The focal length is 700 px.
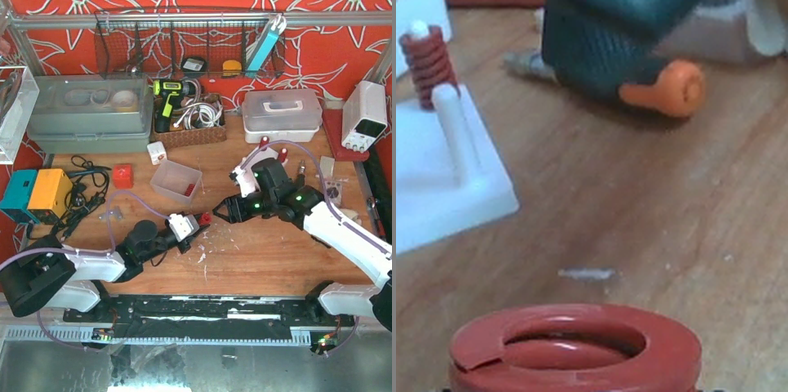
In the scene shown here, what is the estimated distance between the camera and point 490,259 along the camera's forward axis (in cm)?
35.9

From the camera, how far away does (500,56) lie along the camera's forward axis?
576 millimetres

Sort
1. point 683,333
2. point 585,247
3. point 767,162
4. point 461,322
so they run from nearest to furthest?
point 683,333, point 461,322, point 585,247, point 767,162

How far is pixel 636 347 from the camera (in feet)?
0.29

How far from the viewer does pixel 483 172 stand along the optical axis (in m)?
0.40

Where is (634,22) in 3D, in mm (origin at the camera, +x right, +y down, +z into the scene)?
(4, -18, 74)

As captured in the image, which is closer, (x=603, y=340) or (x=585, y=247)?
(x=603, y=340)

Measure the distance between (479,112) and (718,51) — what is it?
17.4cm

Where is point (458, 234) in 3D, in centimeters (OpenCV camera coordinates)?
(-7.3, 2.1, 38.3)

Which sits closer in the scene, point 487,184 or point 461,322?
point 461,322

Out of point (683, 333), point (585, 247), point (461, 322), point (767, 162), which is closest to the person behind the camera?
point (683, 333)

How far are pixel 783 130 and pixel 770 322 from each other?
153 millimetres

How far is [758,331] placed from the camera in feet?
0.95

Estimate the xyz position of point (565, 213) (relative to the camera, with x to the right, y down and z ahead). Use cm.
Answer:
(-1.4, 0.9, 38.1)

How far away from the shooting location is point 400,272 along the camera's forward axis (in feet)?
1.19

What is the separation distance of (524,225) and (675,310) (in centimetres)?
10.7

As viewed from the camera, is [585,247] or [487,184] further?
[487,184]

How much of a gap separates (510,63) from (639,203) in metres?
0.22

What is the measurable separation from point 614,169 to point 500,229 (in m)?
0.08

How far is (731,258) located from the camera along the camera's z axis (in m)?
0.33

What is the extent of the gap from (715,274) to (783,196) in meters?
0.07

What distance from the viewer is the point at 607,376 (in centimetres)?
7.2

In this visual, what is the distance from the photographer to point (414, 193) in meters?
0.40
